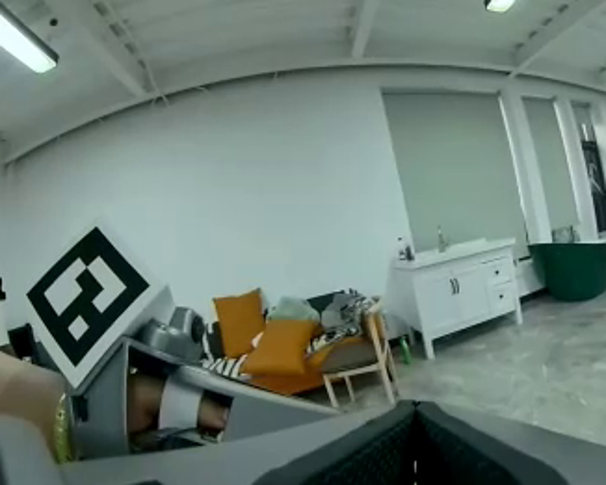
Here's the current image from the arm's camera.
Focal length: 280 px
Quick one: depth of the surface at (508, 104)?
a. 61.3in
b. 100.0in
b
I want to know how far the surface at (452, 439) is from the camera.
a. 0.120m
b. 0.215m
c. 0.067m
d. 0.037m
c
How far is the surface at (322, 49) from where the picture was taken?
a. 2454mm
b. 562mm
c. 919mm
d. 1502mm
a
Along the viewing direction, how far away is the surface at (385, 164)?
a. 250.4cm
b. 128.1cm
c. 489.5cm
a
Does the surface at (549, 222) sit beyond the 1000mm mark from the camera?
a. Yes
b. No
a
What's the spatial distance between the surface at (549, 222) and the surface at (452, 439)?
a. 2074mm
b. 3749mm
b
